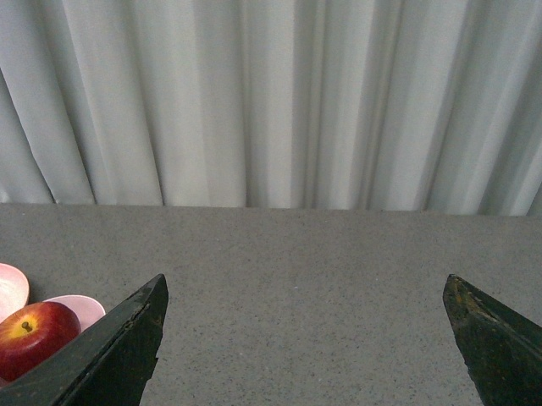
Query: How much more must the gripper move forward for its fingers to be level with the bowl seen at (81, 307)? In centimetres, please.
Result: Close to 22.1 centimetres.
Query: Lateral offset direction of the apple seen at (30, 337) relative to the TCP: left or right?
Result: I'd say left.
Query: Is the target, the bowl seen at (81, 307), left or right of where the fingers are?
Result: Left for the bowl seen at (81, 307).
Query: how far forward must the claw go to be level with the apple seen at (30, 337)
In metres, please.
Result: The apple seen at (30, 337) is 0.137 metres ahead.
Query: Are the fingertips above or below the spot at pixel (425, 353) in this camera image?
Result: The fingertips appear above the spot at pixel (425, 353) in the camera image.
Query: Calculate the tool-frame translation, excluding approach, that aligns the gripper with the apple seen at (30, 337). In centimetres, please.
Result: Shift 23.9 centimetres to the left and 19.9 centimetres down.
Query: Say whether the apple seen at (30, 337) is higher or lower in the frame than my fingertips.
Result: In the frame, the apple seen at (30, 337) appears lower than the fingertips.
